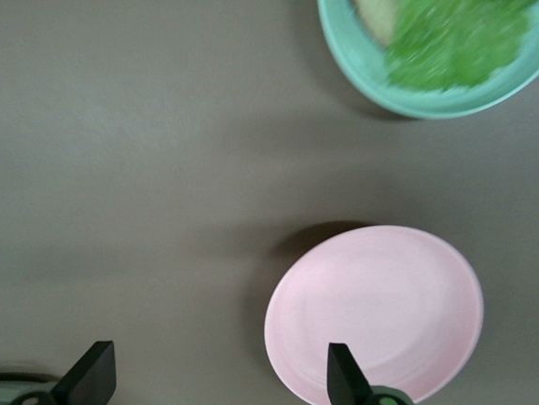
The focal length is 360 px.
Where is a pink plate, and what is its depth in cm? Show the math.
Position in the image: (391, 291)
Endpoints: (264, 325), (482, 306)
Size in the image = √((482 - 264)² + (325 - 306)²) = 219 px
Actual size ≈ 19.7 cm
Depth = focal length · actual size / size in the image = 360 · 19.7 / 219 = 32.4 cm
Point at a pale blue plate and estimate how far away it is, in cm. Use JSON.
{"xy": [359, 56], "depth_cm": 28.3}
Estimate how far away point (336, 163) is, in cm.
31.6
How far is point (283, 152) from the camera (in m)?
0.313
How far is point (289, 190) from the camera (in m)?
0.322
